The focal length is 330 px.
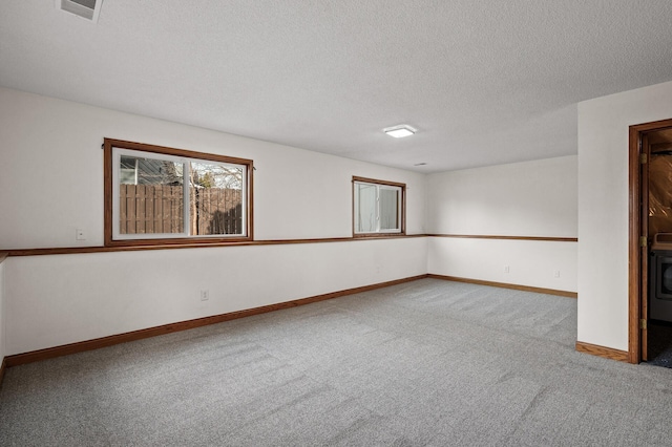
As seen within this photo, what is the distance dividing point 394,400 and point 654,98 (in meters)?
3.11

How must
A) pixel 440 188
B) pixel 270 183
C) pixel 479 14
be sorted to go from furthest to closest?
pixel 440 188
pixel 270 183
pixel 479 14

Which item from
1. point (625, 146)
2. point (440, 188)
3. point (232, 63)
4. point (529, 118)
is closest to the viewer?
point (232, 63)

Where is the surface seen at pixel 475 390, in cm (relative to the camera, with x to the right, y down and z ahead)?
(97, 116, 230)

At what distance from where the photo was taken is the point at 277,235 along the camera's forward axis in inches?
181

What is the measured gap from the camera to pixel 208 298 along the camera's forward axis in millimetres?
3820

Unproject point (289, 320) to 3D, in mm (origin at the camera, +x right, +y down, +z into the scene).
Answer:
(-563, 1170, 3988)

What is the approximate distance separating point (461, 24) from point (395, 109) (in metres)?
1.39

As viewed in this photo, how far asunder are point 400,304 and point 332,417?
2901 mm

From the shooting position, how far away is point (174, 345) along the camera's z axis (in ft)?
10.4

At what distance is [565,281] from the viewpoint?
532 centimetres

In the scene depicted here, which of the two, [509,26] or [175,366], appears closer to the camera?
[509,26]

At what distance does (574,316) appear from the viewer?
13.6 feet

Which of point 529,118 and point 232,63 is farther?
point 529,118

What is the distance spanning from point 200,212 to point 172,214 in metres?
0.31

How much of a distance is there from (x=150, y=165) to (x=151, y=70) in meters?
1.44

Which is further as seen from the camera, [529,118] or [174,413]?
[529,118]

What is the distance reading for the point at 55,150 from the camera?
2.95 metres

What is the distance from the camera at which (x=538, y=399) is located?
2.19m

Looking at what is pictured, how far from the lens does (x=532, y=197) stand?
5.76 meters

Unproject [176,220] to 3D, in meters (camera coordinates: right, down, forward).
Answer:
(-1.83, -0.03, 3.80)

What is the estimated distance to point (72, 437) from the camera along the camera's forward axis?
181 centimetres

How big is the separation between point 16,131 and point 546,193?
270 inches
